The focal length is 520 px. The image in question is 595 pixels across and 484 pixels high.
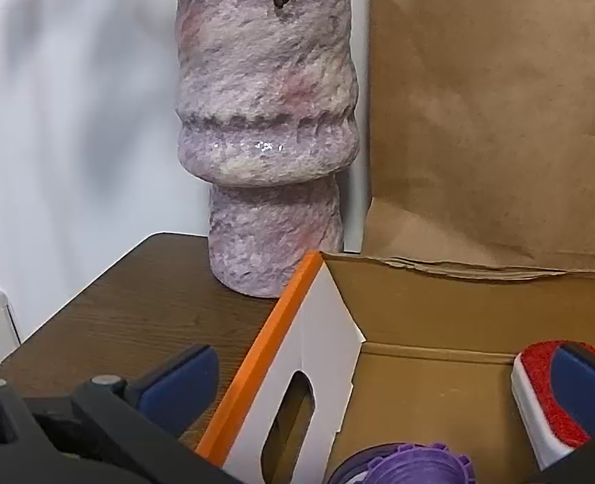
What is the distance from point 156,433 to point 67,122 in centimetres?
54.4

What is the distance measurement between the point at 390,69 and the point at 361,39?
44 millimetres

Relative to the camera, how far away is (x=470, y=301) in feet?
0.966

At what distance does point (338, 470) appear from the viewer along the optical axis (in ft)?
0.738

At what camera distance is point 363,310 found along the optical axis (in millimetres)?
316

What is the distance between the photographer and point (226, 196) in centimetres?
37.5

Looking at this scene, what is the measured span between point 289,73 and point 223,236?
0.446 ft

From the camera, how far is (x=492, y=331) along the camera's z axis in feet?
0.981

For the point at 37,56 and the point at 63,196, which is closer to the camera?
the point at 37,56

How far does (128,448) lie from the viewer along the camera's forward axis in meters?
0.075

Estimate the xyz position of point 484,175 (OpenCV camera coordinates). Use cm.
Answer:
(12.8, -4.6, 34.2)

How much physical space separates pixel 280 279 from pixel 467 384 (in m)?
0.157

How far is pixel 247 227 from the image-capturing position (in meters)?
0.374

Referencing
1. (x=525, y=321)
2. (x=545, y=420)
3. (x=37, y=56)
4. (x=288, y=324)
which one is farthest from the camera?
(x=37, y=56)

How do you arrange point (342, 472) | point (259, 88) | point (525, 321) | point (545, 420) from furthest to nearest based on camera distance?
point (259, 88), point (525, 321), point (342, 472), point (545, 420)

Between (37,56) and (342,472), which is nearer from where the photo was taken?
(342,472)

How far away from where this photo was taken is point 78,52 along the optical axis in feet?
1.641

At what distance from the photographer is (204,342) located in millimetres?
351

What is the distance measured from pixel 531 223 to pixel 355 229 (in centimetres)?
16.2

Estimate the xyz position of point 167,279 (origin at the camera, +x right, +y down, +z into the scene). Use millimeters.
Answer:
(-110, 32, 431)

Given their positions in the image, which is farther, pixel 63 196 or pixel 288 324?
pixel 63 196

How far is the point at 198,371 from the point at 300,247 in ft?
0.831

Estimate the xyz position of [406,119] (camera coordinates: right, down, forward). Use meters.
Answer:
(0.078, -0.089, 0.367)
